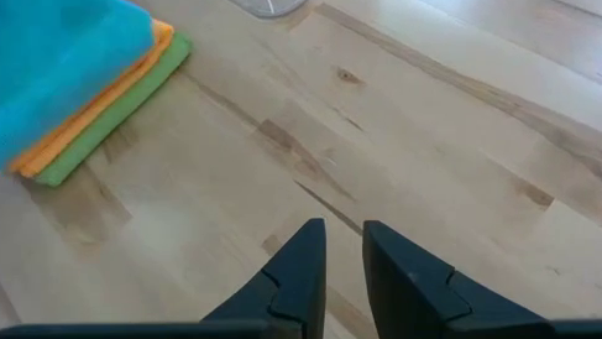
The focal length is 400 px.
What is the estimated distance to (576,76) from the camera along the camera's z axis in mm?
253

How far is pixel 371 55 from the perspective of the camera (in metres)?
0.294

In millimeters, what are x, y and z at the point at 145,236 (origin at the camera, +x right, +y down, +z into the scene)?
(-99, 43, 260)

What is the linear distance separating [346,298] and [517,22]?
22.9cm

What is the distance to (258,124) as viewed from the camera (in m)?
0.285

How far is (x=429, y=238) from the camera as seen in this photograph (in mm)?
224

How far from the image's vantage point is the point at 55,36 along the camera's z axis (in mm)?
278

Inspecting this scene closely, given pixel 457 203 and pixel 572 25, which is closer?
pixel 457 203

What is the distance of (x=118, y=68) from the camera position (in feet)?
0.915

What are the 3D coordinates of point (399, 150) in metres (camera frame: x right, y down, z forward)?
(0.063, -0.012, 0.253)

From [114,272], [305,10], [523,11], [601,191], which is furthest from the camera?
[305,10]

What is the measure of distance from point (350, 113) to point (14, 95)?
217mm

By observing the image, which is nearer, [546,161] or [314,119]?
[546,161]

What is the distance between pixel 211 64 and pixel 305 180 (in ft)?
0.433

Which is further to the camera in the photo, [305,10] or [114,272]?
[305,10]

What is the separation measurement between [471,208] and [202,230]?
16.3cm

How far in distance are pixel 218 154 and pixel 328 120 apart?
0.259ft

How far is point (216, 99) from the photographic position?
30.3 centimetres

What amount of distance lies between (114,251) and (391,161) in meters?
0.185

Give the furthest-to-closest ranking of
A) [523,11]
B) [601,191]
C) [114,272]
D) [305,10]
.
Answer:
[305,10]
[523,11]
[114,272]
[601,191]

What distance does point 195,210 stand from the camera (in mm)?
262

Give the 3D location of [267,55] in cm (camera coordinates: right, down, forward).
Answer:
(-2.6, -8.9, 31.4)

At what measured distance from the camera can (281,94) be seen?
293 mm
